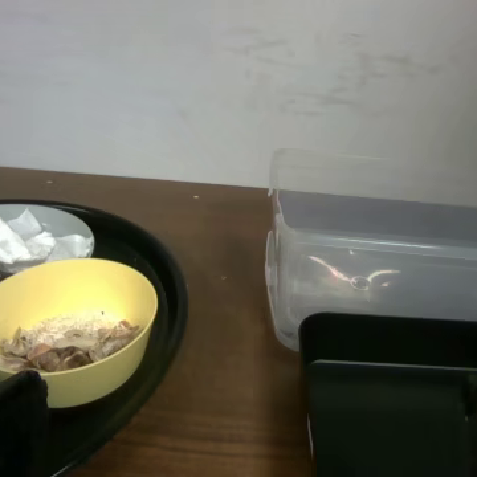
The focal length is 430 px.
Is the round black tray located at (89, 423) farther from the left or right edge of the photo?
right

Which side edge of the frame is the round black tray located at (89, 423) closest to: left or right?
left

